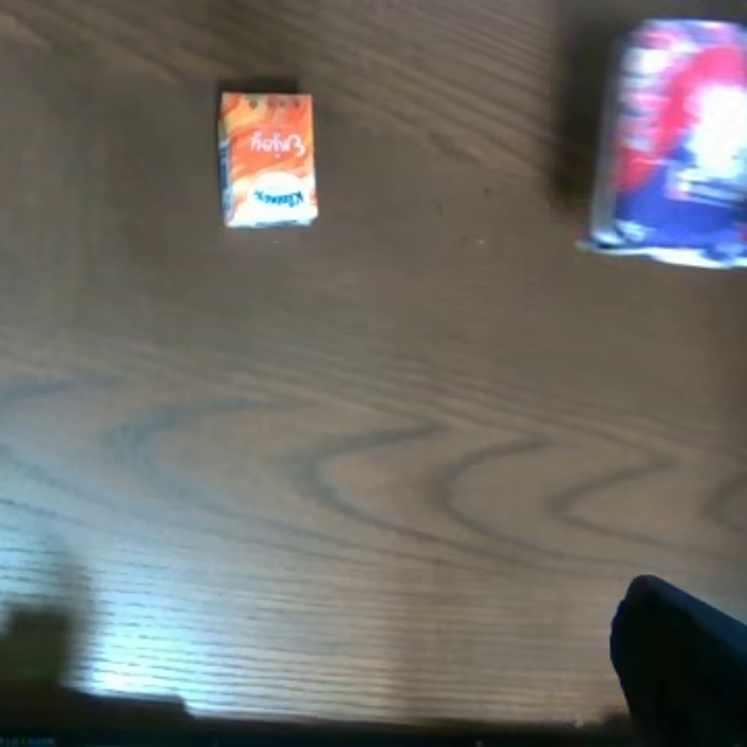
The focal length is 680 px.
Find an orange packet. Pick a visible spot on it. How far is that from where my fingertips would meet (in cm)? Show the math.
Where the fingertips would meet: pixel (281, 613), depth ≈ 9.5 cm
Orange packet: pixel (268, 167), depth ≈ 38.9 cm
Forward = object depth − fingertip depth = 38.9 − 9.5 = 29.4 cm
Right of the fingertips ≈ -1.0 cm
Down from the fingertips ≈ -15.4 cm
Straight-line distance = √(forward² + right² + down²) = √(29.4² + (-1.0)² + (-15.4)²) = 33.2 cm
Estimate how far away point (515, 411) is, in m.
0.471
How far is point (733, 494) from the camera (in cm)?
52.1
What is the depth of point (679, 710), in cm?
8.1
